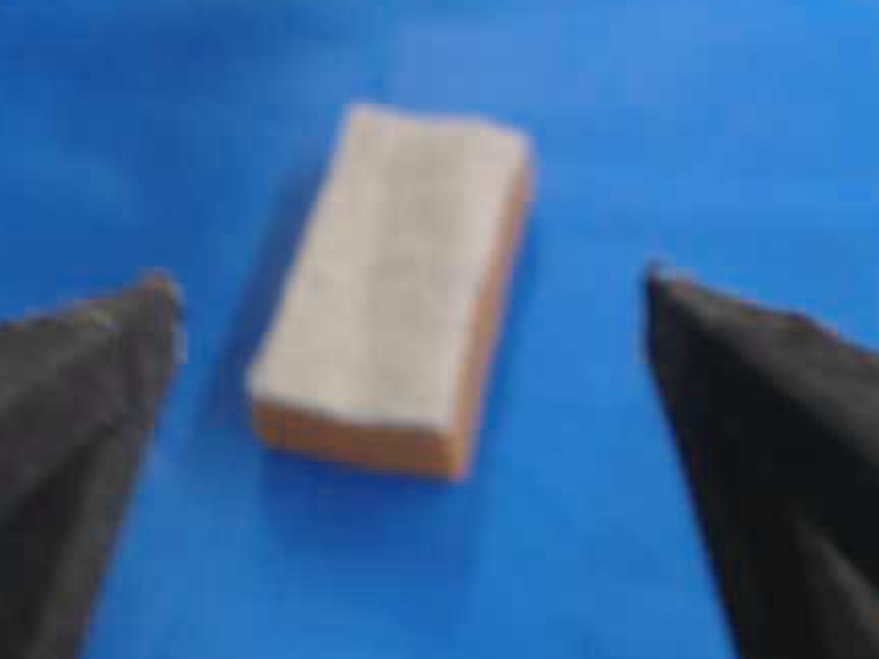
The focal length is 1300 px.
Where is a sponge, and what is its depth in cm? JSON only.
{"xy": [397, 289], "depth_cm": 33.9}
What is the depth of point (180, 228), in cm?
41.1
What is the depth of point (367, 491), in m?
0.347
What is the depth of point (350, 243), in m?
0.352
